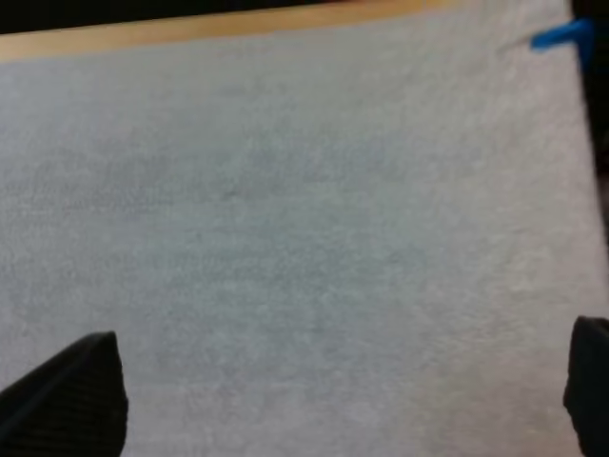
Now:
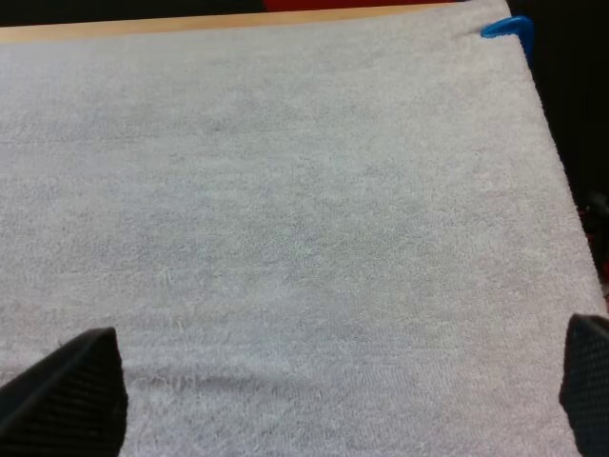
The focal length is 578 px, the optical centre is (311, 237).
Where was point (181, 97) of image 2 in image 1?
[194, 146]
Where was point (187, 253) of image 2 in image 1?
[207, 364]
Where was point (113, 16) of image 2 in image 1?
[118, 18]
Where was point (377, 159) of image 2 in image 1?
[402, 240]
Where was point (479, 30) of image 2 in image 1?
[528, 41]
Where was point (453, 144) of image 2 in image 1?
[487, 220]
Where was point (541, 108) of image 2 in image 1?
[592, 163]
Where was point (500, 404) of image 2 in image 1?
out of view
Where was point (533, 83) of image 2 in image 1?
[585, 126]
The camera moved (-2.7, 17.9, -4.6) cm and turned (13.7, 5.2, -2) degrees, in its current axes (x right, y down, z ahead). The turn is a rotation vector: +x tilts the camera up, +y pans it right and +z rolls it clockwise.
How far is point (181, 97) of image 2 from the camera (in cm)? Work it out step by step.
In image 1: (194, 146)
Lens distortion: small
Without the rotation = (194, 146) rotated by (-13.7, -5.2, 2) degrees = (140, 280)
Parallax in y = 280 - 97 = 183 px
Pixels from centre = 280 - 237 = 43 px
Depth = (focal length * move down - pixels from centre * move ahead) / parallax = (578 * 17.9 - 43 * (-4.6)) / 183 = (10346.2 - (-197.8)) / 183 = 10544 / 183 = 57.6 cm
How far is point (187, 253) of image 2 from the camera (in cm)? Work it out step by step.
In image 1: (207, 364)
Lens distortion: small
Without the rotation = (207, 364) rotated by (-13.7, -5.2, 2) degrees = (132, 520)
Parallax in y = 520 - 253 = 267 px
Pixels from centre = 520 - 237 = 283 px
Depth = (focal length * move down - pixels from centre * move ahead) / parallax = (578 * 17.9 - 283 * (-4.6)) / 267 = (10346.2 - (-1301.8)) / 267 = 11648 / 267 = 43.6 cm
